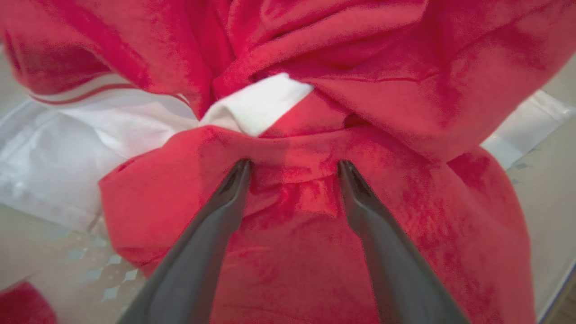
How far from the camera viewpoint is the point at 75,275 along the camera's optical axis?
0.096 meters

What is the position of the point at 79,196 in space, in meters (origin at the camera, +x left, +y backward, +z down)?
(0.103, -0.103, 0.021)

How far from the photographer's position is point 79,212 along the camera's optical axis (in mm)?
105

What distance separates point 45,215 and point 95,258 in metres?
0.032

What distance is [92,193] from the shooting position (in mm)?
106

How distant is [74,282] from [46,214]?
0.111 ft

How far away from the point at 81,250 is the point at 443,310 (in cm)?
15.2

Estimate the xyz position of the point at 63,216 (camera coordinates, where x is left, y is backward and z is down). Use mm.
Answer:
(108, -100, 30)

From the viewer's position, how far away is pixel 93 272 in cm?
10.4

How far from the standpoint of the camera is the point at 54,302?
0.273ft

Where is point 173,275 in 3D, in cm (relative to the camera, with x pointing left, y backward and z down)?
(3.1, -5.8, 3.2)

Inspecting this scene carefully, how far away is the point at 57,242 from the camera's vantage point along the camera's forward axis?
0.095 m

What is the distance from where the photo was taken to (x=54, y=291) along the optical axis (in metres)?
0.085

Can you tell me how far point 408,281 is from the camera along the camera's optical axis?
2.29 inches

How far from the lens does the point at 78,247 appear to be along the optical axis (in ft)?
0.341
